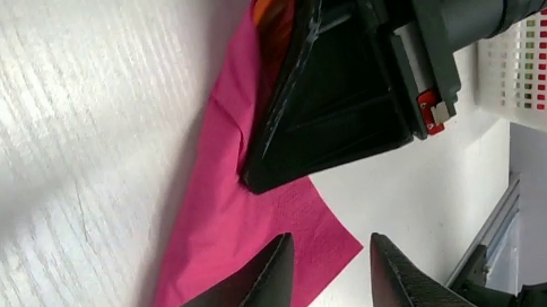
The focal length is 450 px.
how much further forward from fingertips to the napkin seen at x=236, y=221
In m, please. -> 0.047m
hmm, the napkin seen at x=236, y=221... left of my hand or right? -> left
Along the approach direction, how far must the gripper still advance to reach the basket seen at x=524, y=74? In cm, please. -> 30.8cm
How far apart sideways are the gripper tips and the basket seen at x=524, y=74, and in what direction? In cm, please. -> 21.9cm right
